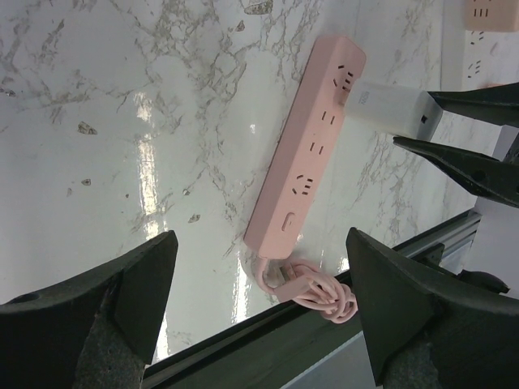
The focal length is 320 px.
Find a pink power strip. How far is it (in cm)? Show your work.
Location: (336, 62)
Edges: (264, 258), (346, 37)
Apparent size = sqrt((346 - 264)^2 + (258 - 37)^2) = 236 px
Physical size ≈ 20.0 cm
Distance from the camera = focal length * physical size / apparent size = 320 * 20.0 / 236 = 27.1 cm
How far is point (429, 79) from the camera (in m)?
0.407
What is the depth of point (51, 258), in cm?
20.4
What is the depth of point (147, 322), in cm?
11.1
